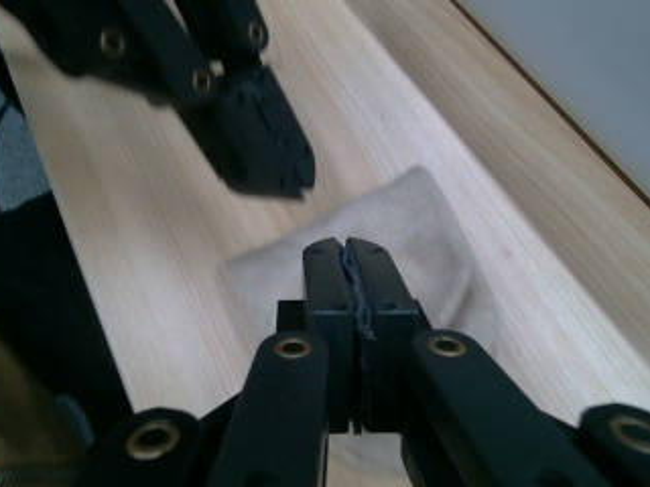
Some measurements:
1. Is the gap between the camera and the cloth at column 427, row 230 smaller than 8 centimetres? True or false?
False
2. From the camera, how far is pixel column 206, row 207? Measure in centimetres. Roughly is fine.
The depth is 19 centimetres.
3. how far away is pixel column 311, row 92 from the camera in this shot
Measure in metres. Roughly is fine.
The depth is 0.21 metres.
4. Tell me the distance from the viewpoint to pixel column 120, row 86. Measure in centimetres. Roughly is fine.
Maybe 10 centimetres.
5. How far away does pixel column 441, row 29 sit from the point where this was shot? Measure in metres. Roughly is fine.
Pixel column 441, row 29 sits about 0.22 metres away.
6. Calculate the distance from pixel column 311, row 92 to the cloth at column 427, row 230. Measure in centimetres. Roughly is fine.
That's roughly 9 centimetres.
